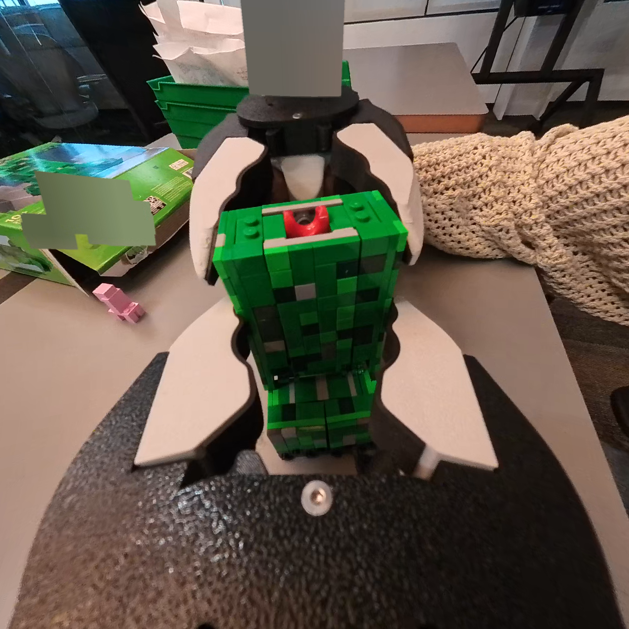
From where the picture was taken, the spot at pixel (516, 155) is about 24.0 cm away.
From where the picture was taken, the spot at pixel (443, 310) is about 25.1 cm away.
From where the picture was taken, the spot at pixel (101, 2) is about 87.6 cm away.
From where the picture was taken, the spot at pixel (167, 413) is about 6.9 cm away.
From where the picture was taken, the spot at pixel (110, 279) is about 31.3 cm away.
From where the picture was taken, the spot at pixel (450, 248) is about 27.9 cm away.
